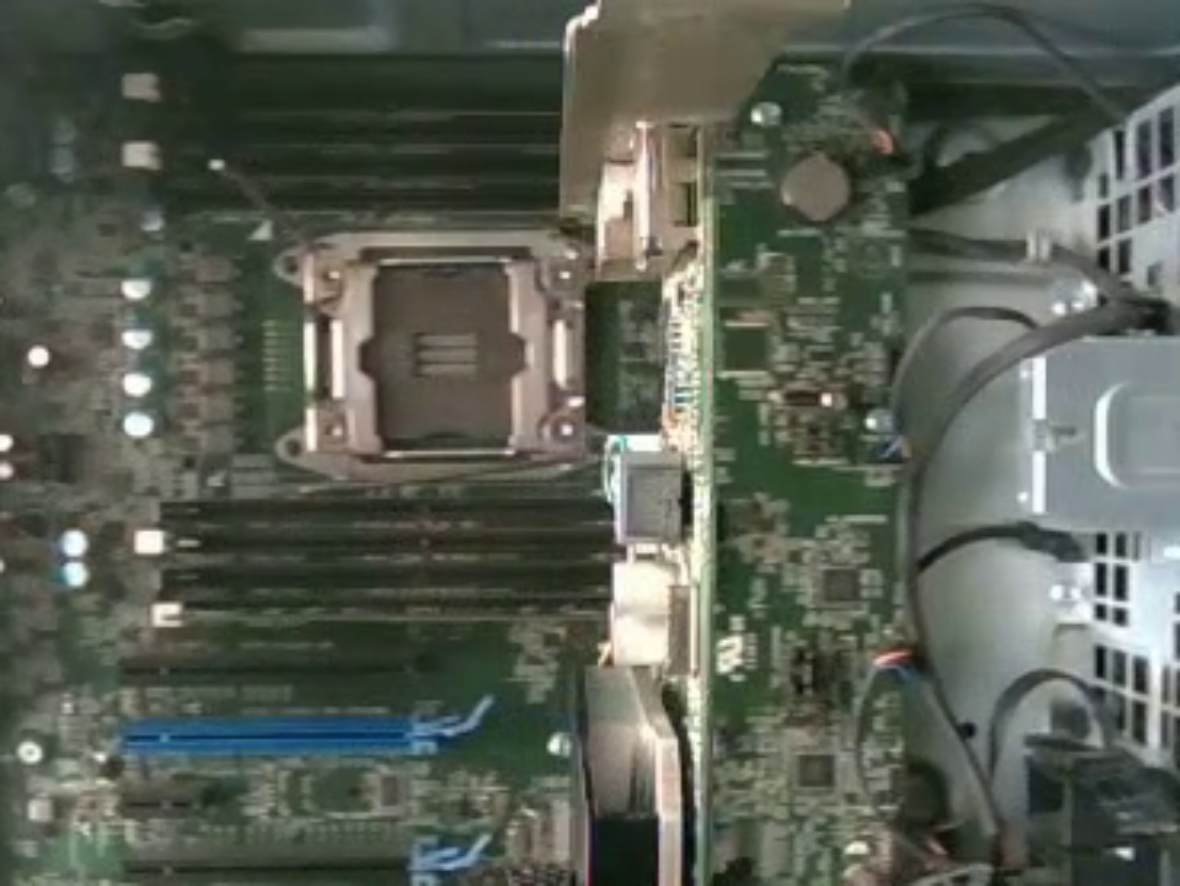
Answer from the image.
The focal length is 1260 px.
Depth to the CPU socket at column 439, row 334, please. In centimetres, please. 38.4
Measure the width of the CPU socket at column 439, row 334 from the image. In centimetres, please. 8.3
